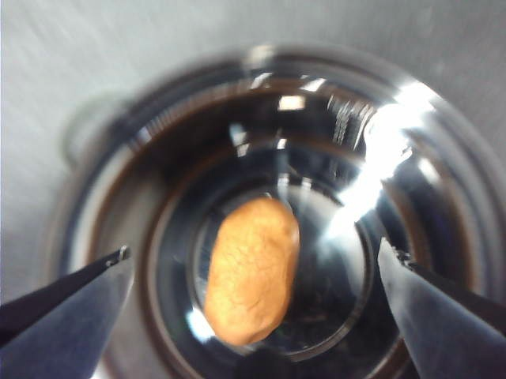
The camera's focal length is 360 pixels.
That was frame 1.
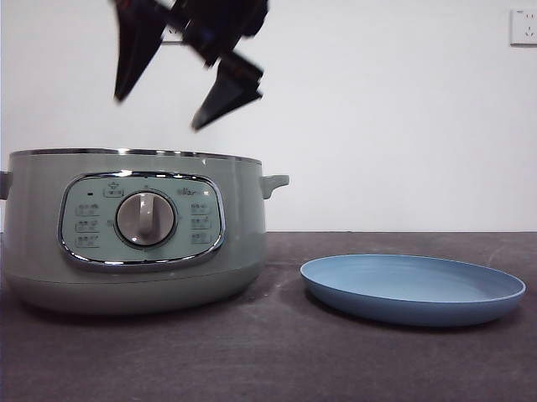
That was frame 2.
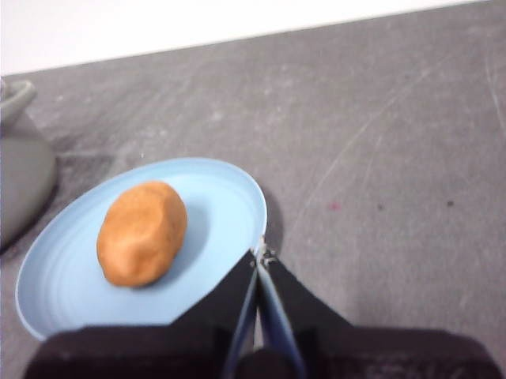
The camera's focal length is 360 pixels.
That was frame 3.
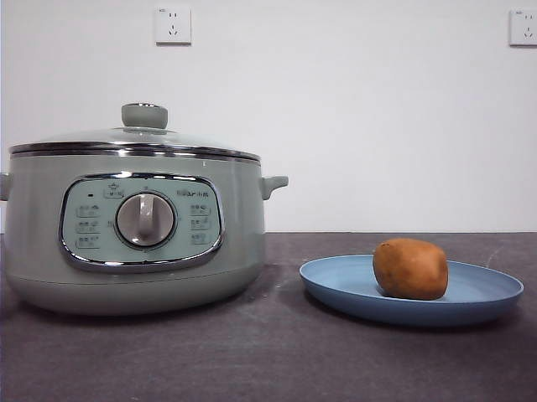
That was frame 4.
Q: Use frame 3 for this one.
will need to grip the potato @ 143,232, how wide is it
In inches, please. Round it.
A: 2 inches
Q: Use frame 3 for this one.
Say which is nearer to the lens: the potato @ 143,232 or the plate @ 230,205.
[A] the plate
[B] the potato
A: [B] the potato
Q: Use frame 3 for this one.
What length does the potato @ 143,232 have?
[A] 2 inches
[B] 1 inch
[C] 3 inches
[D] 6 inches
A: [C] 3 inches
